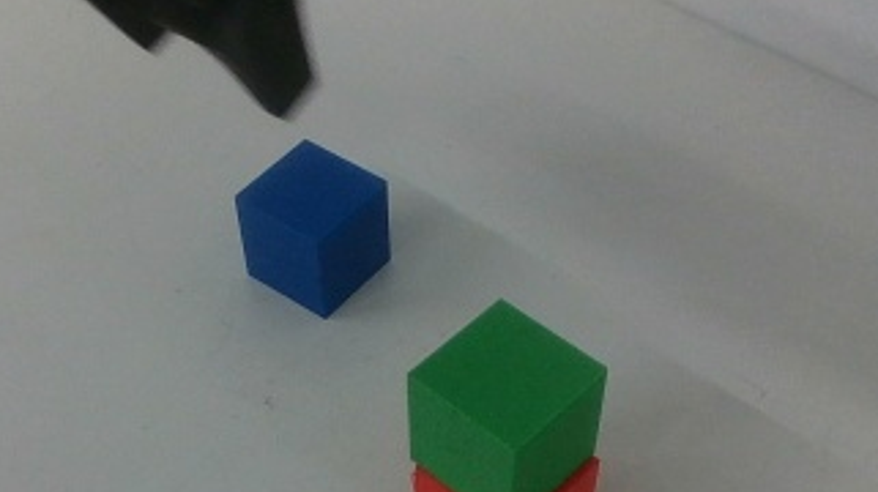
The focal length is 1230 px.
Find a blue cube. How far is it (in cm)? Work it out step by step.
Location: (313, 209)
Endpoints: (247, 188), (380, 264)
Span in pixels = √((380 − 247)² + (264 − 188)²) = 153 px
True span ≈ 7.3 cm
Depth = focal length × true span ÷ span in pixels = 1230 × 7.3 ÷ 153 = 58.7 cm
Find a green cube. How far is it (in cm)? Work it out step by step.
Location: (510, 386)
Endpoints: (433, 355), (578, 467)
Span in pixels = √((578 − 433)² + (467 − 355)²) = 183 px
True span ≈ 6.8 cm
Depth = focal length × true span ÷ span in pixels = 1230 × 6.8 ÷ 183 = 45.7 cm
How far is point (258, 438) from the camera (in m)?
0.539
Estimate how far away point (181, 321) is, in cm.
58.3
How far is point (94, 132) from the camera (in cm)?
66.9
